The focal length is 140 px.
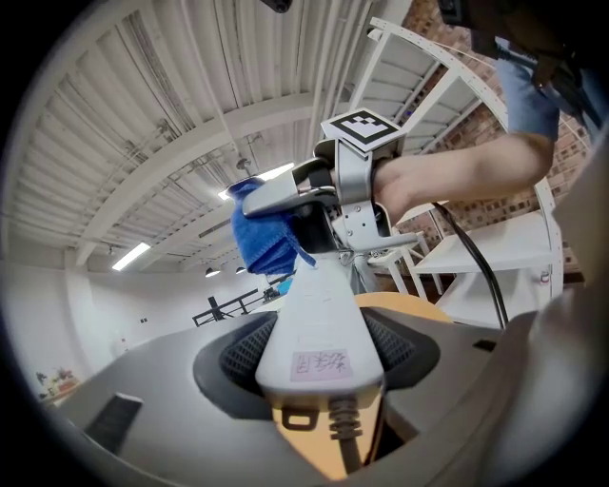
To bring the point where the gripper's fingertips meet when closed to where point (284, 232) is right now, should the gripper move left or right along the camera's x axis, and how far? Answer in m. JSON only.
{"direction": "left", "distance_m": 0.034}

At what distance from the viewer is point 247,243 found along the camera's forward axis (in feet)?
0.44

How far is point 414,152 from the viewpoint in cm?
256.1

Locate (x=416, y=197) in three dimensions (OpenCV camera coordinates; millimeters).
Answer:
(94, -39, 111)

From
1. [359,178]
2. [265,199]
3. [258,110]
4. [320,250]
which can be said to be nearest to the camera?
[359,178]

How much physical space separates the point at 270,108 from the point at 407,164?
1.89 m

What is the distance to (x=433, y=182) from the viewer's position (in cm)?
10.0

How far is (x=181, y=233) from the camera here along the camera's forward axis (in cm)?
246.6

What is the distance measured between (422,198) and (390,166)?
42mm

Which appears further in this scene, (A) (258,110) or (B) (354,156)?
(A) (258,110)

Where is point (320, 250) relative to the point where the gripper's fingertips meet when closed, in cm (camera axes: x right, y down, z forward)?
(0.1, -4.3, 4.5)

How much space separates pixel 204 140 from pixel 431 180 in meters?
1.91

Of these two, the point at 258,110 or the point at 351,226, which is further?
the point at 258,110

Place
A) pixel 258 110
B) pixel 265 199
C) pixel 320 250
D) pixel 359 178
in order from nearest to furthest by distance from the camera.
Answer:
pixel 359 178
pixel 265 199
pixel 320 250
pixel 258 110

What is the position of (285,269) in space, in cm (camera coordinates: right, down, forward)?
(-2.7, 3.1, 14.9)

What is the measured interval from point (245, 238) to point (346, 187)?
105 millimetres

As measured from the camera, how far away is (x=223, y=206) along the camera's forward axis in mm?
2580

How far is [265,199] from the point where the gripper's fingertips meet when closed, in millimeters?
104

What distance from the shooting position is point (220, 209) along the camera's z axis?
8.469 feet

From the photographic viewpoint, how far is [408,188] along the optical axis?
0.11 m

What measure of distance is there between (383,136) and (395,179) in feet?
0.13

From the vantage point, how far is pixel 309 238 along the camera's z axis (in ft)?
0.52

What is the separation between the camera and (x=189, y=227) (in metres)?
2.50

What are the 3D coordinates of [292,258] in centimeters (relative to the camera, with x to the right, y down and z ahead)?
(-2.0, 1.8, 14.6)

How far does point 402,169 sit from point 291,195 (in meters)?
0.10
